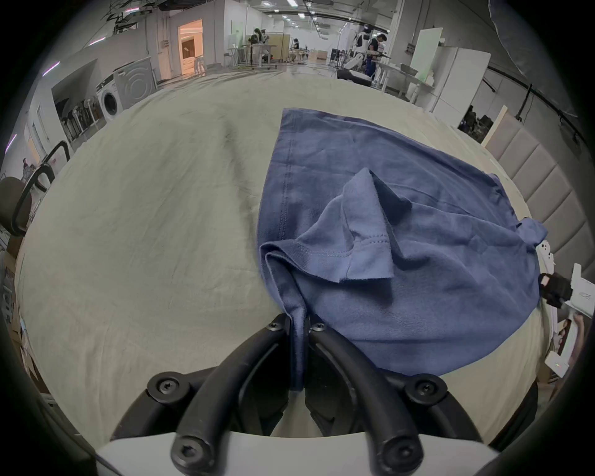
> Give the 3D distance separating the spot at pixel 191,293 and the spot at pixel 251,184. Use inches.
About 4 in.
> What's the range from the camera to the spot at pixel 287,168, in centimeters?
About 16 cm.
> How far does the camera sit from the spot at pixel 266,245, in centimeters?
About 12 cm.
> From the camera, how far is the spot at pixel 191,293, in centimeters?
About 10 cm.
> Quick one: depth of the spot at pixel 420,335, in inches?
About 4 in.
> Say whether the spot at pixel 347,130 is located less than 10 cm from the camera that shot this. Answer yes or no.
No.
